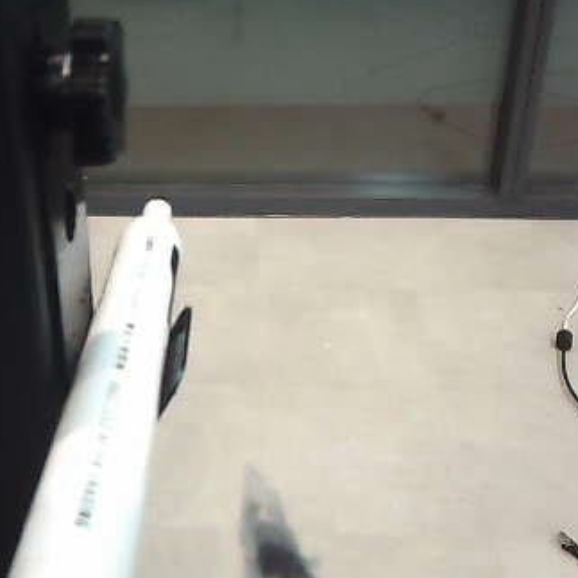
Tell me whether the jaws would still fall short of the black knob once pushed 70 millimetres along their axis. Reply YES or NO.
NO.
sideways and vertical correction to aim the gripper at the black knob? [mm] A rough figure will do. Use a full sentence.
Centering the claw on the black knob means moving it 4 millimetres left and 36 millimetres up.
